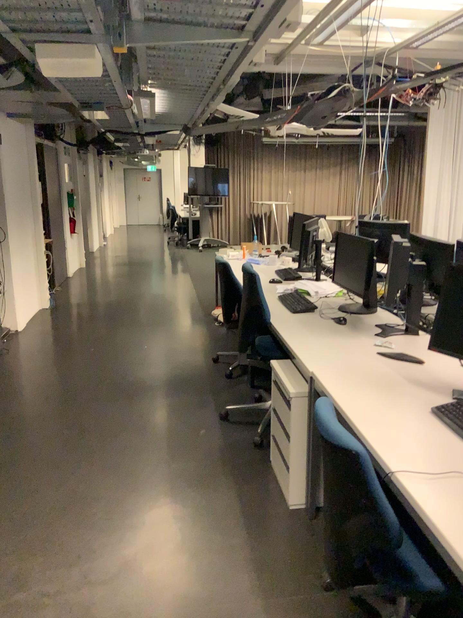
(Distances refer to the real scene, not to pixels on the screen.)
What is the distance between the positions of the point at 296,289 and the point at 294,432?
166 cm

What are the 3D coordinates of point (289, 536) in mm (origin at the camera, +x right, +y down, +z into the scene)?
(264, 1046, 2295)

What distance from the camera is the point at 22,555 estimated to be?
7.07ft

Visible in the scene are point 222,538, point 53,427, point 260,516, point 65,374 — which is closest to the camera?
point 222,538

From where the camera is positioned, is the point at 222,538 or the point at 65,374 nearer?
the point at 222,538

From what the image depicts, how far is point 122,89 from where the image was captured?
3.46 metres

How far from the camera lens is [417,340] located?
105 inches

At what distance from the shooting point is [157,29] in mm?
2037

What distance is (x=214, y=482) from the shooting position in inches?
106

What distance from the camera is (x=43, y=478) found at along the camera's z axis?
2.71 meters

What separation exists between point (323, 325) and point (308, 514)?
1.02 metres

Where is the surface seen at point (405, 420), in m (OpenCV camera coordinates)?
(0.61, 0.41, 1.79)

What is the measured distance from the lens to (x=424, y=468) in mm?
1492

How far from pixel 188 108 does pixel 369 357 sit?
2.46 m

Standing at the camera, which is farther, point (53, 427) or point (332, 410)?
point (53, 427)

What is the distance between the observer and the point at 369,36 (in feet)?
10.4

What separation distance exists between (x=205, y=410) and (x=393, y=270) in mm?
1572

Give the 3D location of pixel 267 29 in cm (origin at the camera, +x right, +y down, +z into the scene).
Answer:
(15, -108, 203)

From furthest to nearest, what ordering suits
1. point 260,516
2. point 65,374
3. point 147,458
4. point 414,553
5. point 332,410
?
point 65,374, point 147,458, point 260,516, point 332,410, point 414,553

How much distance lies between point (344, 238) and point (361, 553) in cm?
211

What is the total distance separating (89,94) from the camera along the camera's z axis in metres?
3.33

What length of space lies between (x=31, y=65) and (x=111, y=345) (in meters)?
3.08
